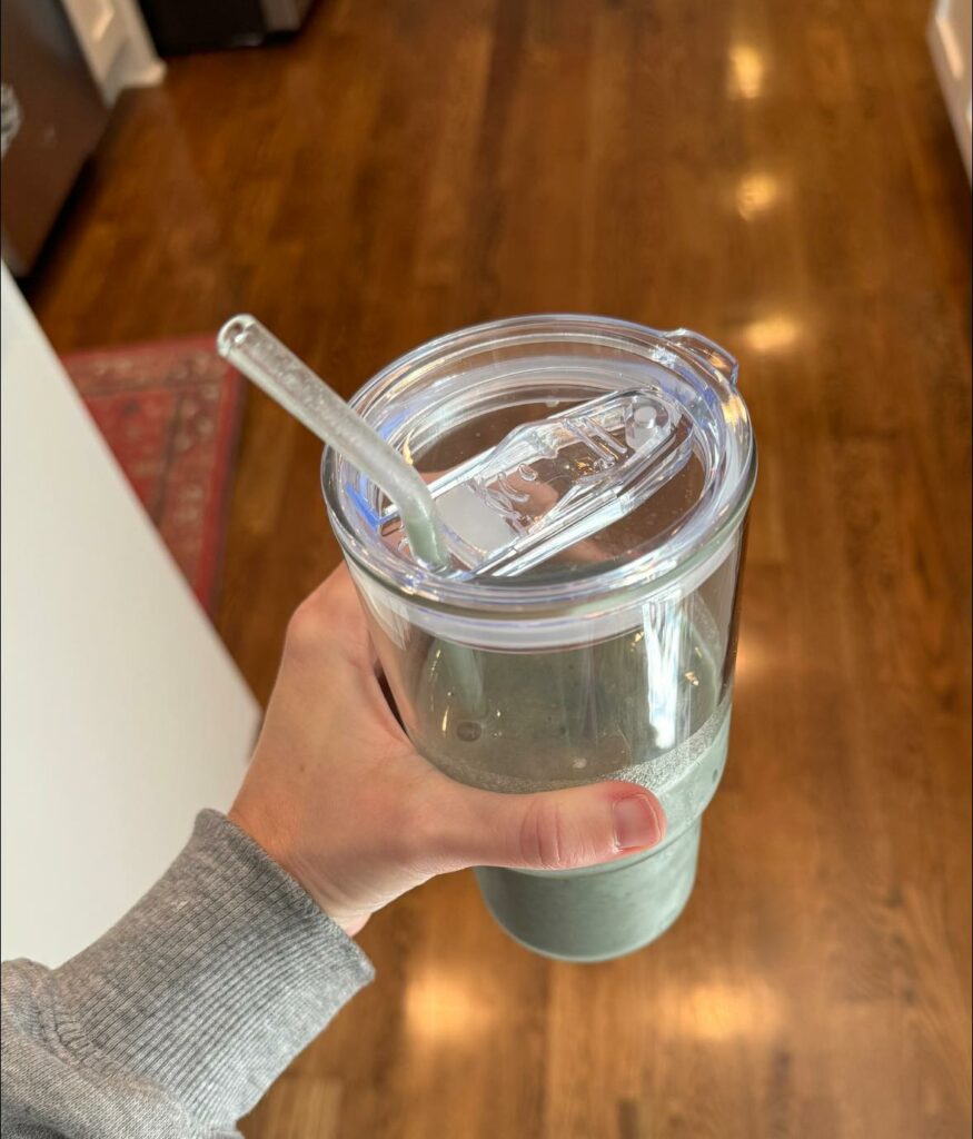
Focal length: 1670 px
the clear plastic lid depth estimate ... 41 cm
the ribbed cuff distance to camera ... 47 cm
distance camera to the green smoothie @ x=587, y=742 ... 42 cm
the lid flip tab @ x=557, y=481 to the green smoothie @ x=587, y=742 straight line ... 7 cm
